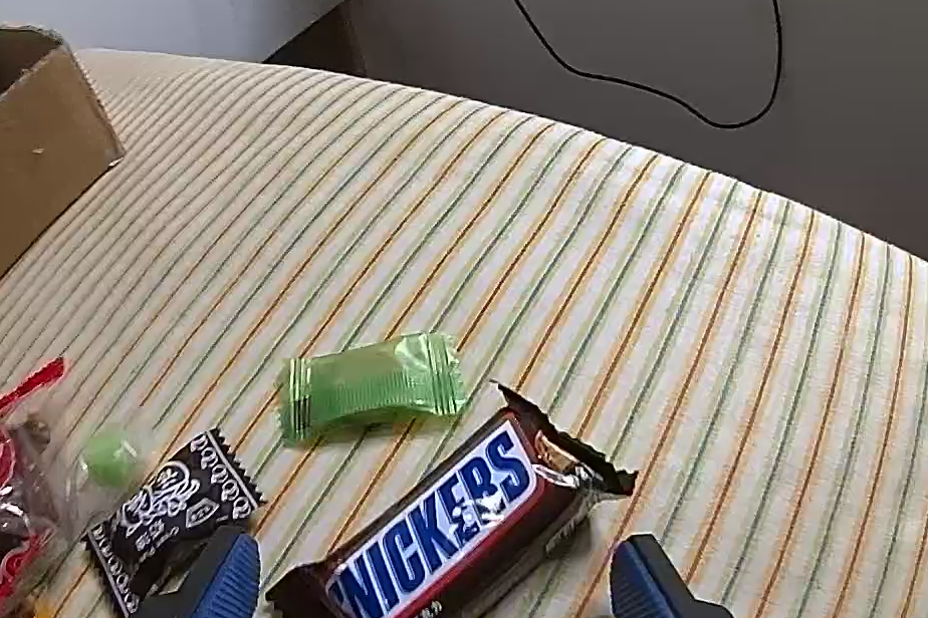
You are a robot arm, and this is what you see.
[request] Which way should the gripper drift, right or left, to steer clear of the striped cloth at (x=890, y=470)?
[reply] left
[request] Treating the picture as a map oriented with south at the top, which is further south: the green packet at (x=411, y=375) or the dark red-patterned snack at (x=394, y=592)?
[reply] the green packet
